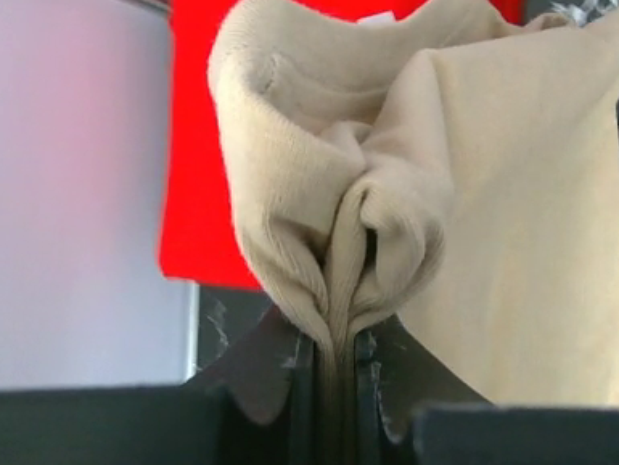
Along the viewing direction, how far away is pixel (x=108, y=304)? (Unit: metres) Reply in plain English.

Looking through the camera, pixel (x=108, y=304) is about 0.452 metres away.

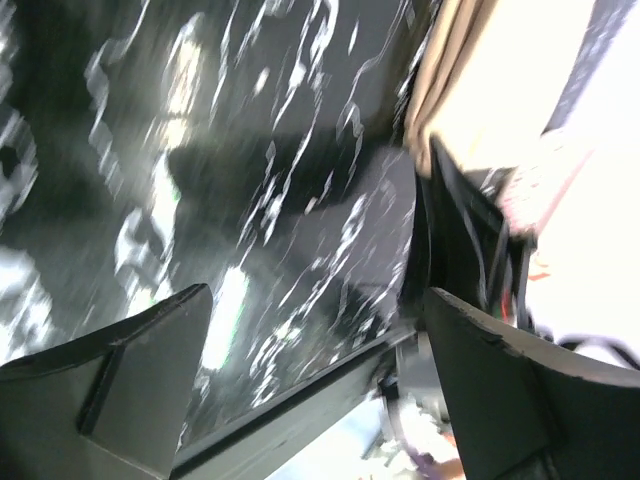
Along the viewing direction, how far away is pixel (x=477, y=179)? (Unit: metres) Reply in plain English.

Looking through the camera, pixel (x=477, y=179) is about 0.472 metres away.

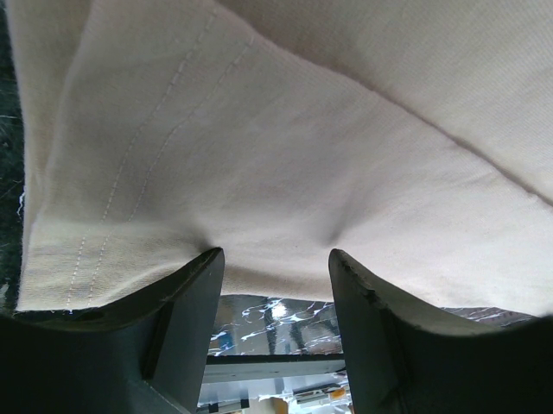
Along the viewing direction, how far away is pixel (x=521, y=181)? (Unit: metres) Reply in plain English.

Looking through the camera, pixel (x=521, y=181) is about 0.136 metres away.

